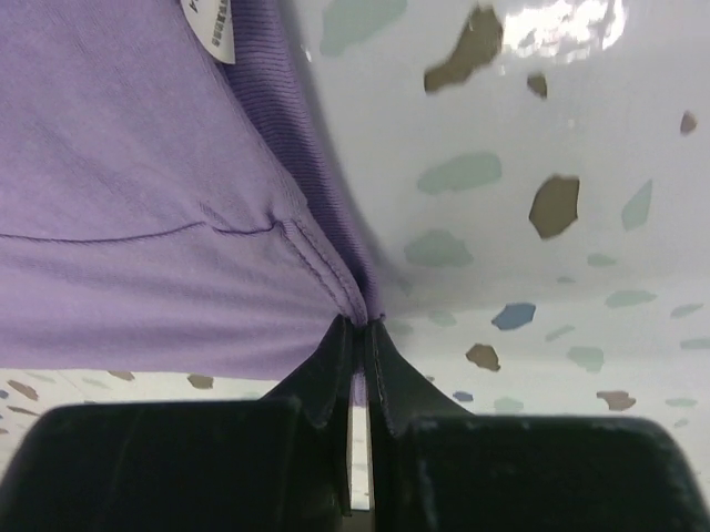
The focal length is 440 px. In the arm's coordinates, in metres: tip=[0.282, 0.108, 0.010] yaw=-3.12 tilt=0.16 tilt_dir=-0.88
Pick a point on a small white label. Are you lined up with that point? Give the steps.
Small white label: pixel (215, 43)
Where the gripper would land: (360, 317)
Gap right in the image ≈ -0.028 m
Gap up in the image ≈ 0.090 m
Image right, in the arm's axes = (cos(yaw), sin(yaw)) = (cos(-3.12), sin(-3.12)) = (-1.000, -0.022)
Image up, in the arm's axes = (-sin(yaw), cos(yaw)) = (0.022, -1.000)
Move = gap right · image right + gap up · image up = -0.028 · (-1.000, -0.022) + 0.090 · (0.022, -1.000) = (0.030, -0.089) m
Target = tip + move = (0.282, 0.108) + (0.030, -0.089) = (0.312, 0.019) m
Length of the move = √(0.030² + (-0.089)²) = 0.094 m
Lined up (within 0.02 m)? 0.094 ≥ 0.02, so no
